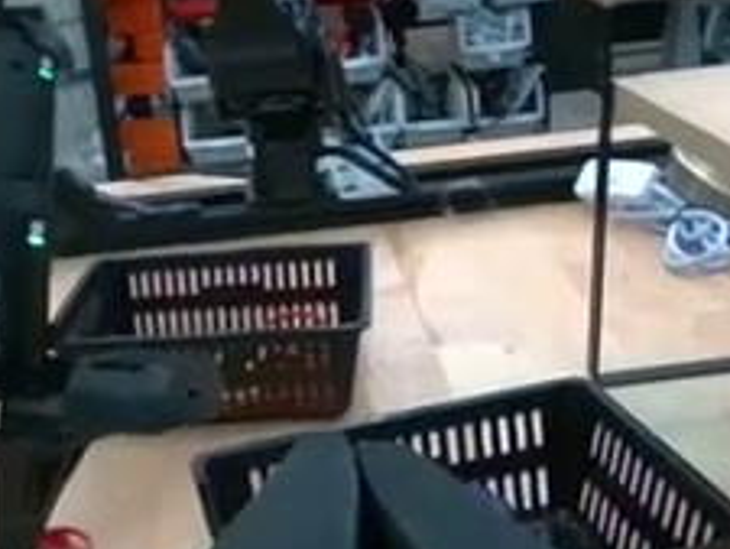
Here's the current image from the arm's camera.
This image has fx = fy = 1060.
Checking: how far is the surface at <63, 466> from the surface at <186, 303> (centimetres)? Answer: 24.0 cm
What is the depth value of the surface at <543, 251> (centimetres)? Answer: 69.2 cm
At what distance from the camera does the surface at <449, 492> appear (centimetres)? Answer: 8.9 cm
How much distance separates the camera from the surface at <63, 466> (centimetres)? Answer: 35.2 cm
